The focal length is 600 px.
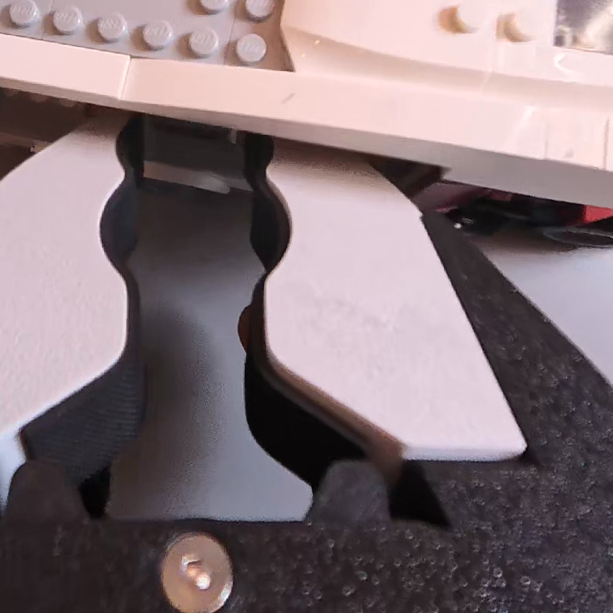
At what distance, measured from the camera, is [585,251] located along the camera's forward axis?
177 mm

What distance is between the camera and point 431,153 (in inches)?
3.74

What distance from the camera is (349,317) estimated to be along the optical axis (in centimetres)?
8.2

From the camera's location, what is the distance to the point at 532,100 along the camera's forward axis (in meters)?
0.092

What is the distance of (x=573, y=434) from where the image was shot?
0.076 meters

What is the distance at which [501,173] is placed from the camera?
9.9cm

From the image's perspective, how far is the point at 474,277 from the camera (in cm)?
9.1

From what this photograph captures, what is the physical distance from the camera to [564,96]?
0.299ft
